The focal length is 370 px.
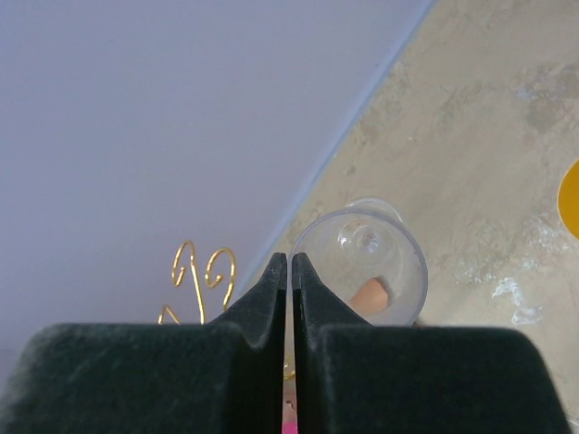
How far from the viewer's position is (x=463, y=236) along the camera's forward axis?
49.1 centimetres

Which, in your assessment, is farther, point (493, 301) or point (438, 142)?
point (438, 142)

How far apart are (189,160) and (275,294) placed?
638 mm

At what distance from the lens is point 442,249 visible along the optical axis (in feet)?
1.685

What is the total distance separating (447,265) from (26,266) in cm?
77.7

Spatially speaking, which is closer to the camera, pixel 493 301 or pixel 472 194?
pixel 493 301

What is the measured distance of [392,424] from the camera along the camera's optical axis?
0.097 feet

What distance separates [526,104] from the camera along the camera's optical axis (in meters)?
0.459

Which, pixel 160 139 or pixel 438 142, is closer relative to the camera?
pixel 438 142

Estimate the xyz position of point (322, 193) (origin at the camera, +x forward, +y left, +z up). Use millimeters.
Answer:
(763, -70, 48)

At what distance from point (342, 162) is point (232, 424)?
715 mm

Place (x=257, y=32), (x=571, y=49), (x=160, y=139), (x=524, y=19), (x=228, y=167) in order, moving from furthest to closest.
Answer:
(x=228, y=167), (x=160, y=139), (x=257, y=32), (x=524, y=19), (x=571, y=49)

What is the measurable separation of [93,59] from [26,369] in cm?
62.3

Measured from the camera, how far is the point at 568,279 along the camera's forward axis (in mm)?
384

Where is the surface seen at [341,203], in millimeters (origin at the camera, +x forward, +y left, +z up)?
(709, -101, 27)

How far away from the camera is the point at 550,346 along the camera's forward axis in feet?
1.260

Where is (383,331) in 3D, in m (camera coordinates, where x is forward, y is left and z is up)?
(0.035, -0.009, -0.011)

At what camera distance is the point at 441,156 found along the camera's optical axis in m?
0.547

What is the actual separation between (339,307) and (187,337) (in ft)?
0.200

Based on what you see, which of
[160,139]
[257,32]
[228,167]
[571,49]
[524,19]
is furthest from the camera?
[228,167]

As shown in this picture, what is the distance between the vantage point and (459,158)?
1.709 ft

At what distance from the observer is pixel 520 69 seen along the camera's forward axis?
0.474 m

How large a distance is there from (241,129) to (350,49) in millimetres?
247
